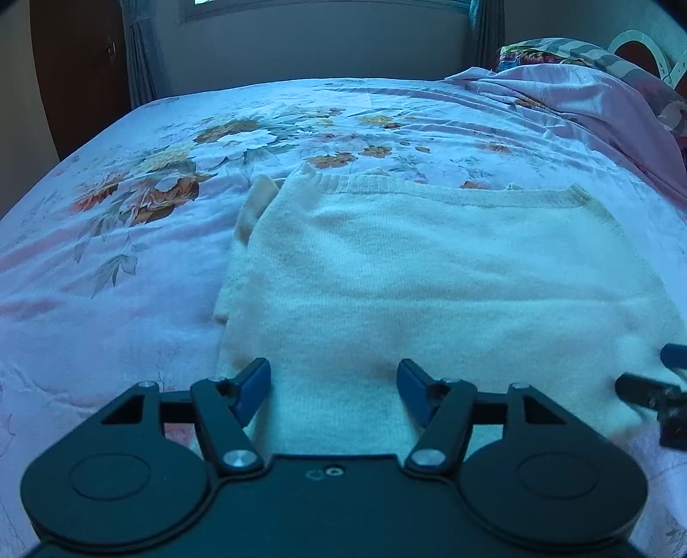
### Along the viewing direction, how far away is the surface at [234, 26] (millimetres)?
Approximately 1219 mm.

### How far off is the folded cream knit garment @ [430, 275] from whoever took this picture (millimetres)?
About 211 mm from the camera.

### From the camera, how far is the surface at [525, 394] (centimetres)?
The depth is 8.4 cm.

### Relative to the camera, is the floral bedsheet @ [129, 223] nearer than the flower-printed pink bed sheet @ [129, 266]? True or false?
False

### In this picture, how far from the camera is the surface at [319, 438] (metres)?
Roughly 0.139 m.

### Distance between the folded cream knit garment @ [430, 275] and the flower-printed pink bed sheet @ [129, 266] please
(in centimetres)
Best guess: 25.5 cm.

